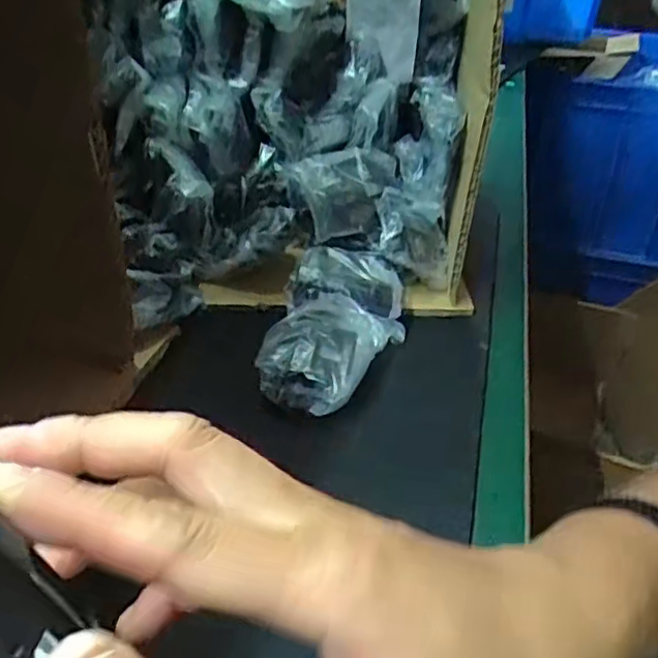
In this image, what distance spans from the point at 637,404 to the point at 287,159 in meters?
0.956

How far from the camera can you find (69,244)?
1.245 ft

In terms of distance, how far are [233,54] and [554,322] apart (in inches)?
33.29

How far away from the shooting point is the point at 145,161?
1.582ft

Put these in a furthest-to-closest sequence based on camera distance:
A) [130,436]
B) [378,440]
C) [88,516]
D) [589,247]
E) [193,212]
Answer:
1. [589,247]
2. [193,212]
3. [378,440]
4. [130,436]
5. [88,516]

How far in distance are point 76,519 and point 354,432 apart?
0.887 feet

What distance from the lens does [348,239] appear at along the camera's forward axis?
47.4 cm

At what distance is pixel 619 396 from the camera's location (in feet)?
3.971

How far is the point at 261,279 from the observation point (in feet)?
1.553

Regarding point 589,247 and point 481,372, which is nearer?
point 481,372

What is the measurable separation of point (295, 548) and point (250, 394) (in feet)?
0.814

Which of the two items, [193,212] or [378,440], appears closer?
[378,440]

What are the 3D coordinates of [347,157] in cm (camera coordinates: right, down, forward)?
(1.3, -12.2, 48.3)

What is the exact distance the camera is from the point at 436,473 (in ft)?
1.346

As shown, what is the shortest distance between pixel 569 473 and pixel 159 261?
0.713 metres

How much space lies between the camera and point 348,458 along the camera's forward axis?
40.2 centimetres

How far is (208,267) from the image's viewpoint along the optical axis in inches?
18.73

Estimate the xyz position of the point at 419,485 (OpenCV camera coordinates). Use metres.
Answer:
(0.055, 0.095, 0.411)

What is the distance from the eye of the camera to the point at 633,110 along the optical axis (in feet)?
4.258

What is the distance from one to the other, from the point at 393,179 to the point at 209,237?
0.472ft

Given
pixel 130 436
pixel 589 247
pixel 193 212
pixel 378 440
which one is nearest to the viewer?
pixel 130 436

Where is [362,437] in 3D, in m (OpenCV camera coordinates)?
(0.020, 0.063, 0.396)

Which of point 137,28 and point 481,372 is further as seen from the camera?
point 137,28
